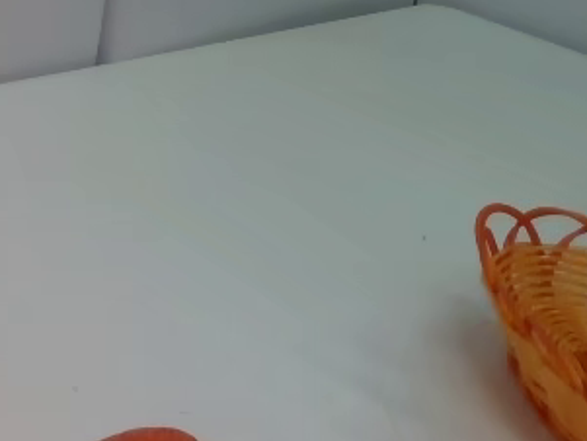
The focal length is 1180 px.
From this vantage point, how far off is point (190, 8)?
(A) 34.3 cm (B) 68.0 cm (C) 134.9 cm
(B) 68.0 cm
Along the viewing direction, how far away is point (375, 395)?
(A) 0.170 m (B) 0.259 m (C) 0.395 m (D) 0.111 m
(C) 0.395 m
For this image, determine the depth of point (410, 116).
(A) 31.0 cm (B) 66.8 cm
(B) 66.8 cm
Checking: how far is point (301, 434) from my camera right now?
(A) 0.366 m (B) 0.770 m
(A) 0.366 m
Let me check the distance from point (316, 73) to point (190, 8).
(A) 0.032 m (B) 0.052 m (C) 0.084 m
(C) 0.084 m
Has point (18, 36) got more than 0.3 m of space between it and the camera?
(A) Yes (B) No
(A) Yes
